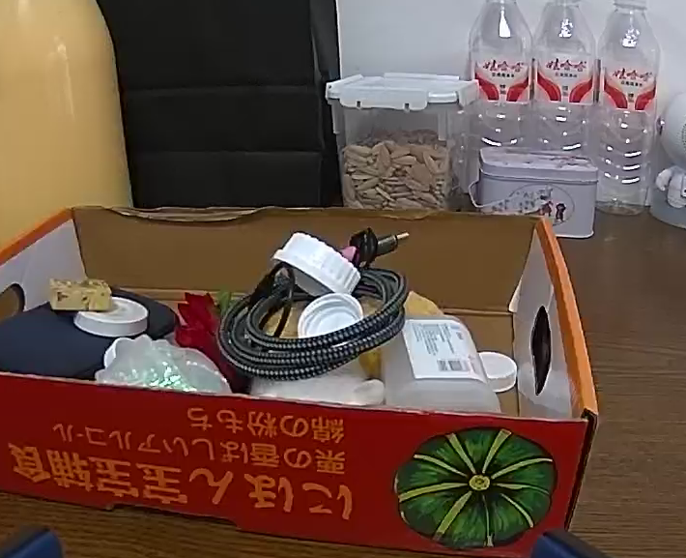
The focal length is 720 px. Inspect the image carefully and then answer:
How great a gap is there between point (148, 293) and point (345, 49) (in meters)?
0.363

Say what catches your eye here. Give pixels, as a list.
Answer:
- coiled cable (312,329)

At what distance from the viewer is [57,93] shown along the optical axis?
1.779ft

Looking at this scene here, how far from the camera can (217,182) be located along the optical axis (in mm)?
682

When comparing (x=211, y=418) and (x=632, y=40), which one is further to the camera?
(x=632, y=40)

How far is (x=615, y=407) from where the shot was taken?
369mm

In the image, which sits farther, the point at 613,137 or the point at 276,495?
the point at 613,137

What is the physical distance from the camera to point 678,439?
33.9 centimetres

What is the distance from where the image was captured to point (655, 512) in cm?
29.0

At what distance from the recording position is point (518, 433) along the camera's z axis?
23.9cm

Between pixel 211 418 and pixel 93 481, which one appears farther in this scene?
pixel 93 481

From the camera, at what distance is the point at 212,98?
2.148ft

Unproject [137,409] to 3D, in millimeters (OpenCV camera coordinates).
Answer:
(-78, 49, 263)

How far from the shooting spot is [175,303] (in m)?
0.498

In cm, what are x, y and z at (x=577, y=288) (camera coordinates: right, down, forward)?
(17.6, 0.5, 52.2)

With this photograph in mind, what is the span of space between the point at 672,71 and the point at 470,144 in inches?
9.71

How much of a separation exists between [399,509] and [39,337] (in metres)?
0.203

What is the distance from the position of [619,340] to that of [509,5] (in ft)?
1.225
